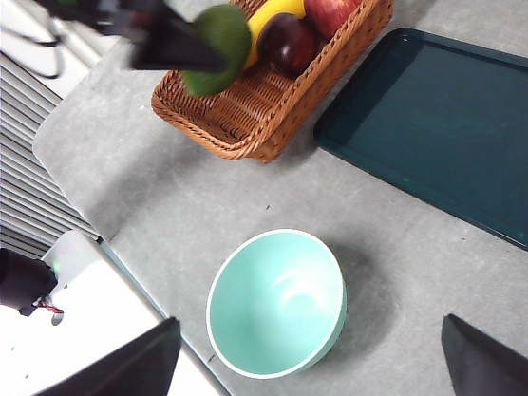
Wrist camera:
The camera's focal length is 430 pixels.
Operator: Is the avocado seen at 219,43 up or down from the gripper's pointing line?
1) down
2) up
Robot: 2
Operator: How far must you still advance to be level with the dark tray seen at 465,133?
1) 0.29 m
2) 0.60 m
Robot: 1
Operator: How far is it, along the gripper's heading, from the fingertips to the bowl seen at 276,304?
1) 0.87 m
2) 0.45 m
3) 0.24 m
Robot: 3
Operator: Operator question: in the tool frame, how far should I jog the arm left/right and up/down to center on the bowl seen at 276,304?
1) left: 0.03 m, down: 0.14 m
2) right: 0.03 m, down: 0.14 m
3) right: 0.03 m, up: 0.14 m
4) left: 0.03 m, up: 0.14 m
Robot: 1
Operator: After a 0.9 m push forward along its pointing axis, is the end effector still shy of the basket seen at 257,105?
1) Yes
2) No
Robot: 2
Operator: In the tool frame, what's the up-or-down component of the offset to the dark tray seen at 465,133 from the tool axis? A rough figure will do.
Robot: Up: 0.01 m.
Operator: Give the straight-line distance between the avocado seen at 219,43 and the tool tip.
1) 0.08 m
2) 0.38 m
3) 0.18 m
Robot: 2
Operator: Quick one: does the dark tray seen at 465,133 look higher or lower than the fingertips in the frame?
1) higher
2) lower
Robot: 1
